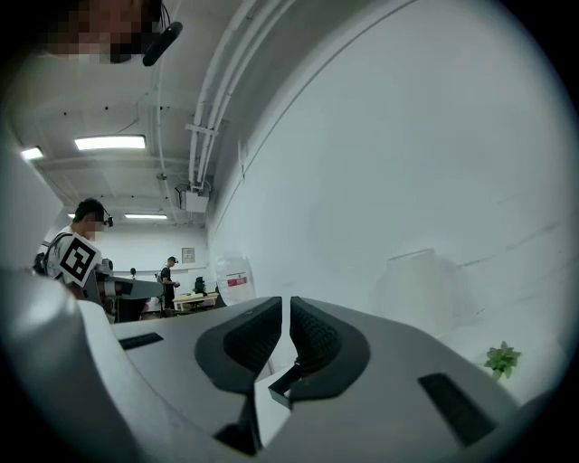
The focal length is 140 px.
- The spot at pixel (x=204, y=245) is how far from the camera?
- 198.7 inches
- Which is further into the scene, the spot at pixel (x=386, y=297) or the spot at pixel (x=266, y=144)?
- the spot at pixel (x=266, y=144)
- Which of these two is further from the camera: the spot at pixel (x=339, y=247), the spot at pixel (x=174, y=300)?
- the spot at pixel (x=174, y=300)
- Let me know whether the spot at pixel (x=371, y=154) is farther from the camera than 30 inches. Answer yes or no.
- no
- What's the camera's distance to the spot at pixel (x=355, y=177)?
- 17.3 inches
- Give an estimate of the distance between the spot at pixel (x=386, y=297) and the spot at pixel (x=371, y=154).
- 18.2 inches
- Using depth, how far is the spot at pixel (x=355, y=177) from the spot at pixel (x=174, y=300)?
- 135.3 inches
